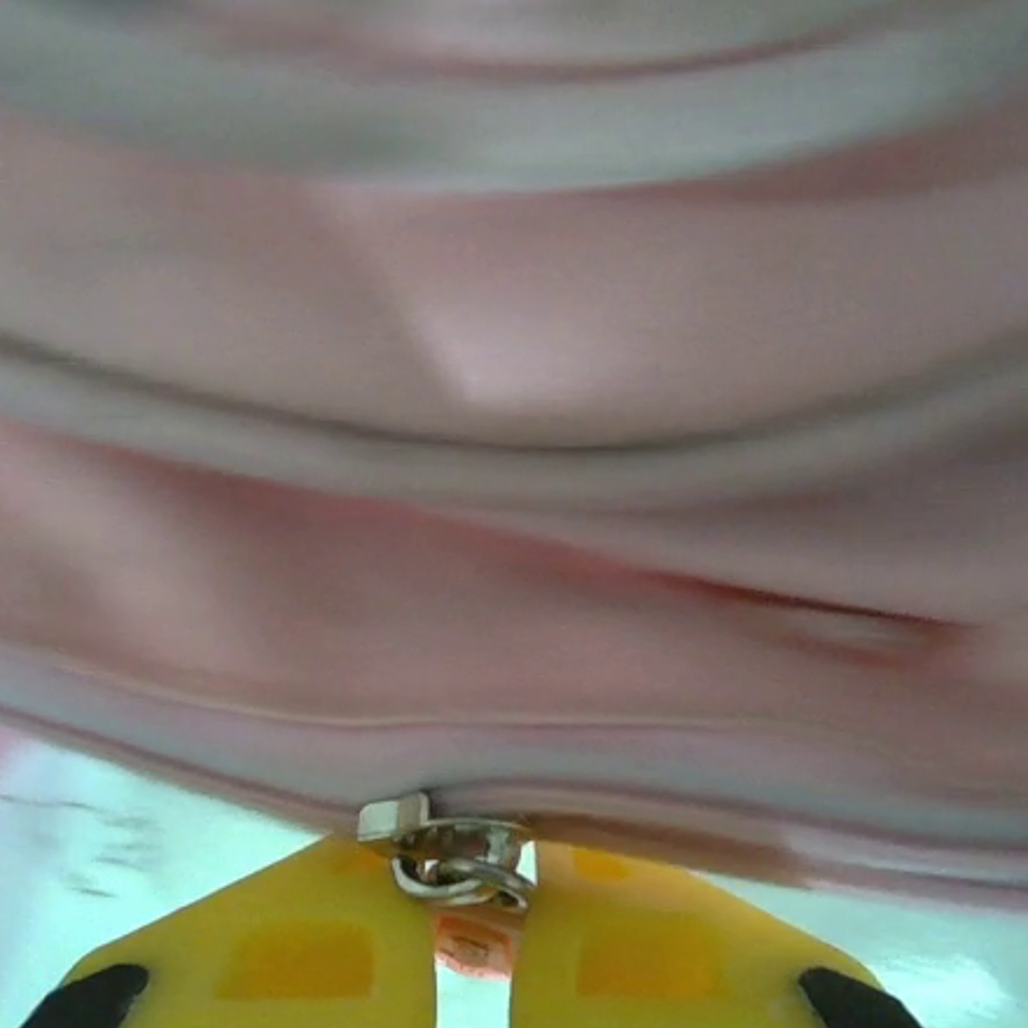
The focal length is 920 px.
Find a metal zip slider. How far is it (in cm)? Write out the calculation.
Position in the image: (452, 863)
Edges: (358, 826), (534, 883)
Span in the image = √((534 - 358)² + (883 - 826)²) = 185 px
Real span ≈ 1.7 cm
Distance from the camera = focal length × real span / span in the image = 920 × 1.7 / 185 = 8.5 cm
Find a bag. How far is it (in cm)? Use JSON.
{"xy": [720, 491], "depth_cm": 10.6}
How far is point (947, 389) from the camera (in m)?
0.101
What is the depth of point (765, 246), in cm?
10.6
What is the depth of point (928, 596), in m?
0.102
